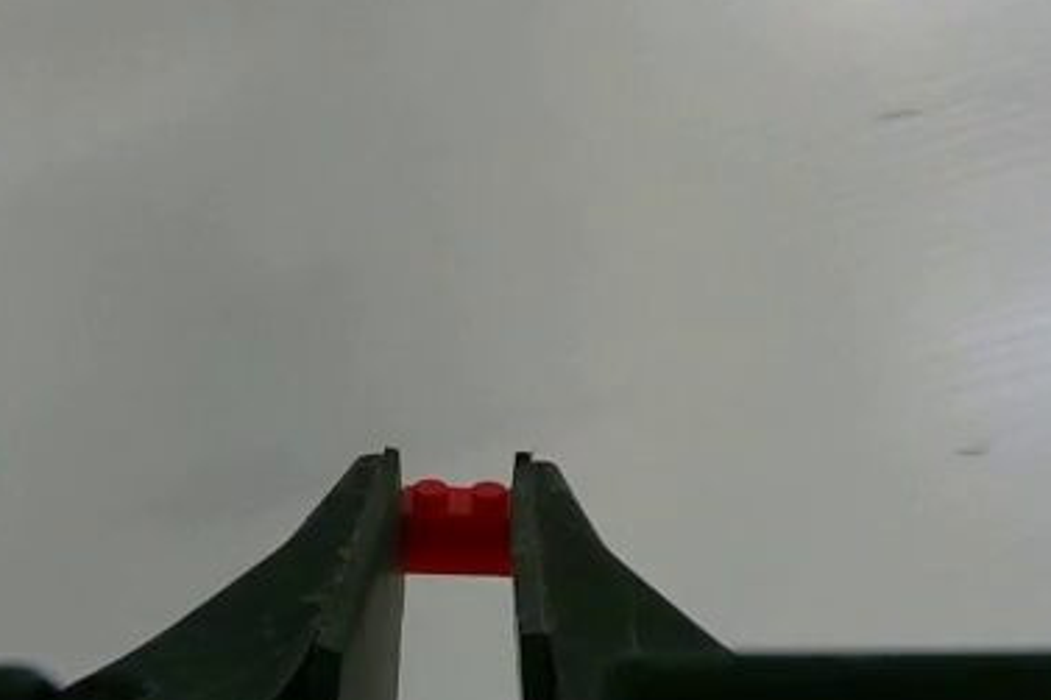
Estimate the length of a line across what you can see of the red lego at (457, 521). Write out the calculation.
Real size ≈ 1.2 cm
Endpoints: (457, 483), (457, 575)
Apparent size = 575 − 483 = 92 px
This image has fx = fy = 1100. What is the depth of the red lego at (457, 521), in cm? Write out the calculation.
Depth = focal length × real size ÷ apparent size = 1100 × 1.2 ÷ 92 = 14.3 cm
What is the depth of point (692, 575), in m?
0.31
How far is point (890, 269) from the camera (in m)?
0.27
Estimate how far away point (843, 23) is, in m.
0.25
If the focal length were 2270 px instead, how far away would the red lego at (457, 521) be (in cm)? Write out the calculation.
Depth = focal length × real size ÷ apparent size = 2270 × 1.2 ÷ 92 = 29.6 cm
